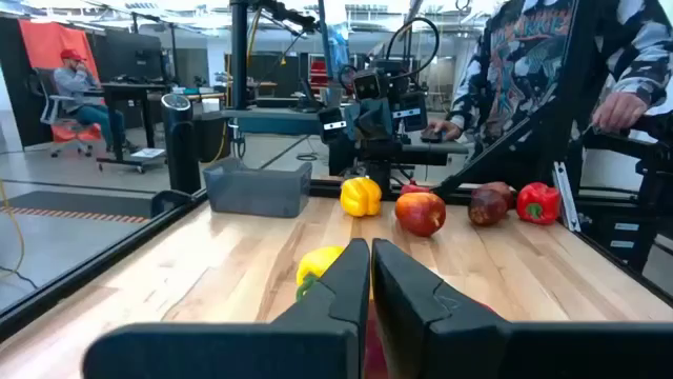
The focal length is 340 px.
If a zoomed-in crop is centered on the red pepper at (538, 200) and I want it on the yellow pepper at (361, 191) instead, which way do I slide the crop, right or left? Left.
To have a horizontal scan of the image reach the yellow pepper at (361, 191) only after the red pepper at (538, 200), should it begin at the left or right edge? Right.
